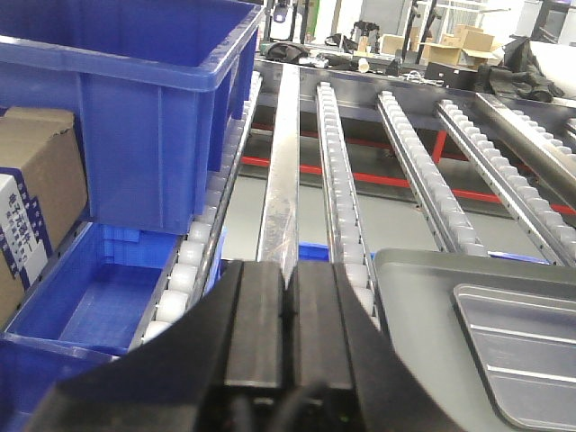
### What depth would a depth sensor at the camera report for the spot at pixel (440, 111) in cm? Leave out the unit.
103.4

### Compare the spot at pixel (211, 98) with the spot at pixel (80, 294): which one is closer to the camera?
spot at pixel (211, 98)

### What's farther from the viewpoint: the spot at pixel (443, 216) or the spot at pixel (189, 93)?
spot at pixel (443, 216)

